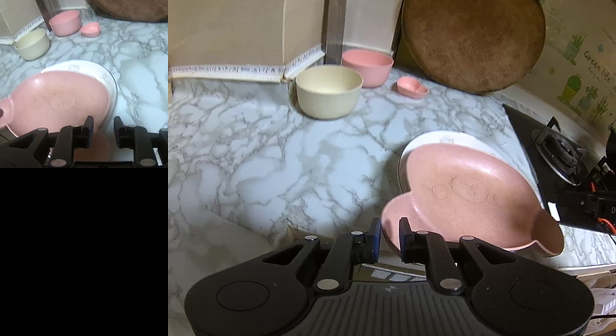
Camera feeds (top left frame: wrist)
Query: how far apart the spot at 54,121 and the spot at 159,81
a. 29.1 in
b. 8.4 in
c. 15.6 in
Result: b
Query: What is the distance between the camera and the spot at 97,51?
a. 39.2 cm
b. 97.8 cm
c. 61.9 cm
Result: a
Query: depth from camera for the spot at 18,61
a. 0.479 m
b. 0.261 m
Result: a
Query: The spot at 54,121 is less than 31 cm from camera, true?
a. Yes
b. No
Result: a
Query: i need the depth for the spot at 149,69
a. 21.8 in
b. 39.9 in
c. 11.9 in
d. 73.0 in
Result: c
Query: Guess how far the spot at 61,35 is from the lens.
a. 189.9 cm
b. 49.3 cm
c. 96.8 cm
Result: b
